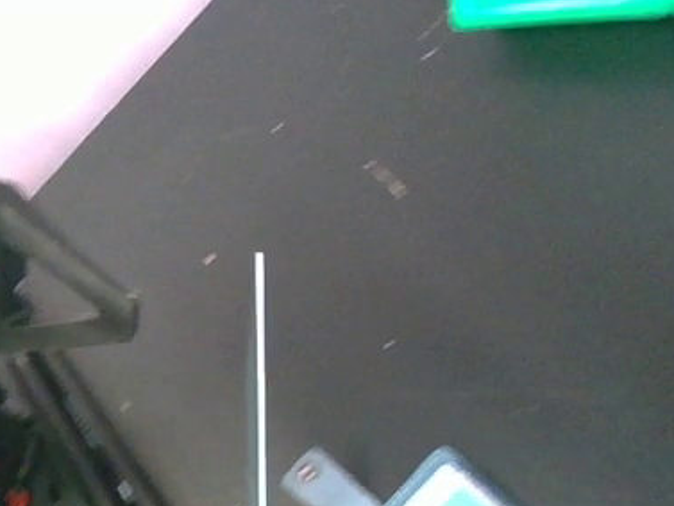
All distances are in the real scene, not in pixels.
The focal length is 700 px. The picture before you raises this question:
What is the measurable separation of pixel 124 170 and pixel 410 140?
0.848ft

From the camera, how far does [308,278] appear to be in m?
0.429

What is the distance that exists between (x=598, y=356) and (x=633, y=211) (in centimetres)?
7.8

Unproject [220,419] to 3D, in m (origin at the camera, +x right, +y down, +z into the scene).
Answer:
(-0.068, 0.097, 0.399)

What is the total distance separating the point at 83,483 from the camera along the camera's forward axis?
1.338ft

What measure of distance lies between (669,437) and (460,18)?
267mm

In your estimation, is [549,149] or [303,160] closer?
[549,149]

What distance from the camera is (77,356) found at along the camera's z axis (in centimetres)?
48.6

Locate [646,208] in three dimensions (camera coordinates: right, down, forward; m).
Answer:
(0.147, -0.020, 0.361)

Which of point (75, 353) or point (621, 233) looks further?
point (75, 353)

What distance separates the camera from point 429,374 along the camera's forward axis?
0.359 m

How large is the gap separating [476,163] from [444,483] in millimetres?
192

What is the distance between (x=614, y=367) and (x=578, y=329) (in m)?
0.024

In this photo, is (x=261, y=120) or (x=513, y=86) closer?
(x=513, y=86)

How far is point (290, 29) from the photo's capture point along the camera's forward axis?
1.915 feet

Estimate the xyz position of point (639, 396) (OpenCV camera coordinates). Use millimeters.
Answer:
(128, 62, 312)

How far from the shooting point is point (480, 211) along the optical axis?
15.82 inches

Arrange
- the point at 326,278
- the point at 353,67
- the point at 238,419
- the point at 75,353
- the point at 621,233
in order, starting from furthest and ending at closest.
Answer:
the point at 353,67 → the point at 75,353 → the point at 326,278 → the point at 238,419 → the point at 621,233

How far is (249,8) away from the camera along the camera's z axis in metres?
0.633

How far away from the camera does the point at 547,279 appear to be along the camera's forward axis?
361 millimetres

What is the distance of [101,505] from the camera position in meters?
0.395

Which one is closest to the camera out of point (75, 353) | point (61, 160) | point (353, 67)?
point (75, 353)

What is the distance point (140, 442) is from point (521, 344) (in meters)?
0.233
